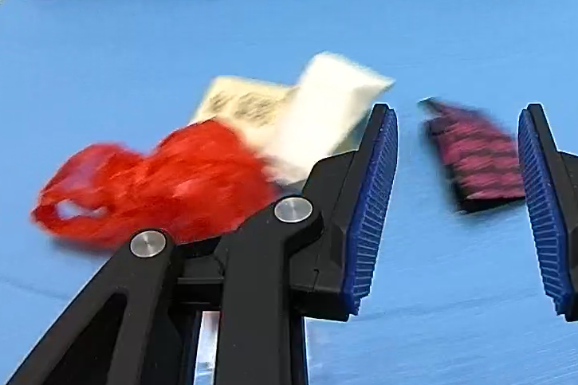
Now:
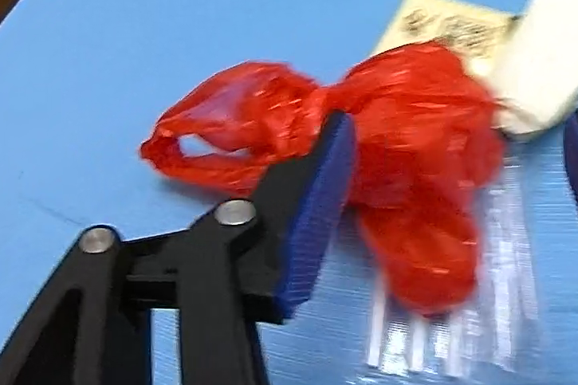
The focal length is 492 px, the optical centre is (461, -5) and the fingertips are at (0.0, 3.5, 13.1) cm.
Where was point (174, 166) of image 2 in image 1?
[56, 226]
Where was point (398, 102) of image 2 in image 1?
[177, 166]
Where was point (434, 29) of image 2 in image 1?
[231, 106]
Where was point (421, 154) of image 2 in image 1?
[190, 204]
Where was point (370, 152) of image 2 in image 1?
[157, 205]
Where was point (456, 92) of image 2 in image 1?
[220, 157]
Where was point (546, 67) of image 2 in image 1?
[310, 129]
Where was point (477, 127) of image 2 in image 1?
[242, 181]
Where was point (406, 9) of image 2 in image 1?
[212, 92]
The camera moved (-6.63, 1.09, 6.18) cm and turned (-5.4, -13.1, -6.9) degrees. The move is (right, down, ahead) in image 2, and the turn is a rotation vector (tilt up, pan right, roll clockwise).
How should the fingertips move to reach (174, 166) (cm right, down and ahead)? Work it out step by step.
In image 1: (56, 226)
Lens distortion: too large to triangulate
Depth ≈ 17.2 cm
Right of the camera ≈ -12.0 cm
Down from the camera ≈ 7.2 cm
From the fingertips = (right, down, depth) - fingertips = (-12.0, 7.2, 17.2) - (0.0, 3.5, 13.1) = (-12.0, 3.7, 4.1) cm
Is that point where the fingertips would close? no
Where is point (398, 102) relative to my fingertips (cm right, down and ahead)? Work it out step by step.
In image 1: (177, 166)
Lens distortion: too large to triangulate
Depth ≈ 15.5 cm
Right of the camera = (x - centre x) * depth / focal length = (398 - 461) * 15.5 / 492 = -2.0 cm
Down from the camera = (y - centre y) * depth / focal length = (102 - (-5)) * 15.5 / 492 = 3.4 cm
From the fingertips = (right, down, depth) - fingertips = (-2.0, 3.4, 15.5) - (0.0, 3.5, 13.1) = (-2.0, -0.1, 2.4) cm
Is that point where the fingertips would close? no
